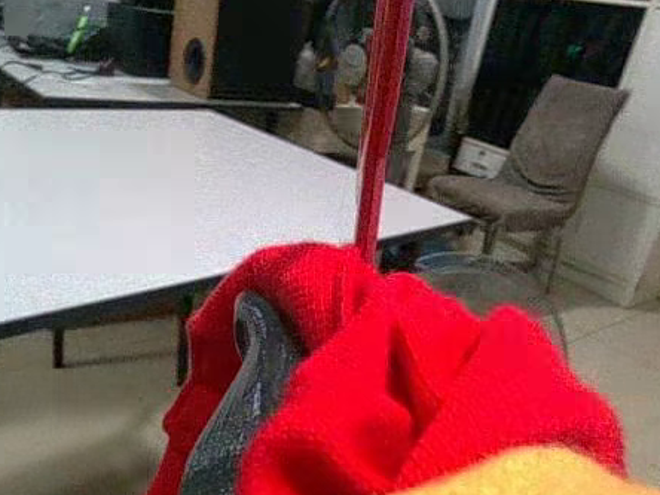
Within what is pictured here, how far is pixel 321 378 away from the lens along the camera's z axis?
6.6 cm

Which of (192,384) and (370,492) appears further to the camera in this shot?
(192,384)

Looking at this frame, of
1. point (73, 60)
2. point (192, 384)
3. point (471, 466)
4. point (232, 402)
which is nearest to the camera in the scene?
point (471, 466)

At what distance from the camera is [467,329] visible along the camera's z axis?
7.8 cm

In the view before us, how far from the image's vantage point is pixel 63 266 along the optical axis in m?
0.607

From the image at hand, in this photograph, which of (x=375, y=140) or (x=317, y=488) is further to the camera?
(x=375, y=140)

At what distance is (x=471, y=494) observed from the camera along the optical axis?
50mm

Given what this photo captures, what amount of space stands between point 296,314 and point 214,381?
4.4 cm

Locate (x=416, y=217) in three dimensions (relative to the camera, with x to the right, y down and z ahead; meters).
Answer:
(0.132, -0.044, 0.926)

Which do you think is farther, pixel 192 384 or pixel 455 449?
pixel 192 384

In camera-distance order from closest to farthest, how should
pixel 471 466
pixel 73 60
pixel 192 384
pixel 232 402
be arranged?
pixel 471 466 < pixel 232 402 < pixel 192 384 < pixel 73 60

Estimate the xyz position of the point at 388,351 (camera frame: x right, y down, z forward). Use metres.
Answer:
(0.007, 0.012, 0.072)

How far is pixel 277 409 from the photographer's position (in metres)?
0.067

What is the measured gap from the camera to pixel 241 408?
75 millimetres

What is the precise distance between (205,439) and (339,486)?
0.024m

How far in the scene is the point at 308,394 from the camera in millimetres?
64

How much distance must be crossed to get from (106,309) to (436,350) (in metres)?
0.536

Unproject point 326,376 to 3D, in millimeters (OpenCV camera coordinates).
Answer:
(0, 14, 66)

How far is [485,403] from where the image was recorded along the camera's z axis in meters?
0.061

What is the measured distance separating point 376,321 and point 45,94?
55.51 inches

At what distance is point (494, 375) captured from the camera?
2.54 inches

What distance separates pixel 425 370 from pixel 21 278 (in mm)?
594

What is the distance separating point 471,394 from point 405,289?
25 millimetres
